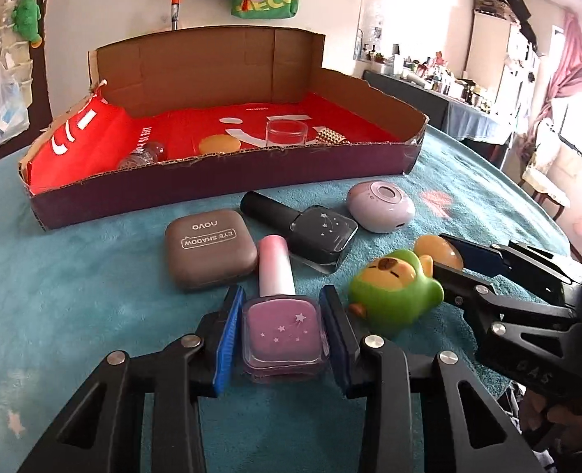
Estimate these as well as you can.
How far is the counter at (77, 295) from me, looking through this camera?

Approx. 105 mm

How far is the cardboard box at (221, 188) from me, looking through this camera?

Approx. 180 mm

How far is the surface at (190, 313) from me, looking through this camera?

Approx. 114 mm

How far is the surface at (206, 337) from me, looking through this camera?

Approx. 80 mm

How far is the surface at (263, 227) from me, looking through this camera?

Approx. 166 mm

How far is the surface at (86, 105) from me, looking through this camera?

Approx. 206 mm

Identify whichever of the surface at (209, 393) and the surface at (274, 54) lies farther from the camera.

The surface at (274, 54)

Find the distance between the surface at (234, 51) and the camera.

Approx. 305 mm

